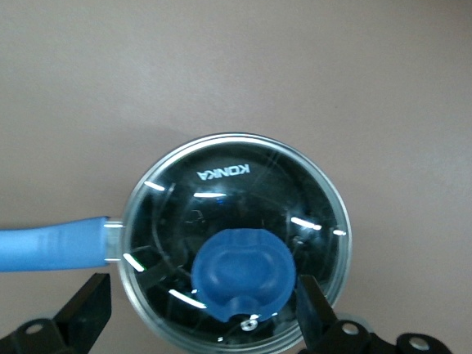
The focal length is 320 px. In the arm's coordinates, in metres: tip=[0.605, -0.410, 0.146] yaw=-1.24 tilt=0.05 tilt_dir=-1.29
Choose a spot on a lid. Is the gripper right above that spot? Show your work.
Lid: at (244, 185)
Where the gripper would land: (205, 267)
Offset right in the picture ≈ 0.029 m
Offset up in the picture ≈ 0.040 m
Picture right, in the arm's axes = (cos(yaw), sin(yaw)) = (cos(-1.24), sin(-1.24)) = (0.325, -0.946)
Picture up, in the arm's axes = (-sin(yaw), cos(yaw)) = (0.946, 0.325)
Move = offset right × picture right + offset up × picture up = 0.029 × (0.325, -0.946) + 0.040 × (0.946, 0.325) = (0.047, -0.014) m
Goal = tip + move = (0.605, -0.410) + (0.047, -0.014) = (0.652, -0.424) m
Distance to move = √(0.047² + (-0.014)²) = 0.049 m
Lined up (within 0.02 m)? 0.049 ≥ 0.02, so no
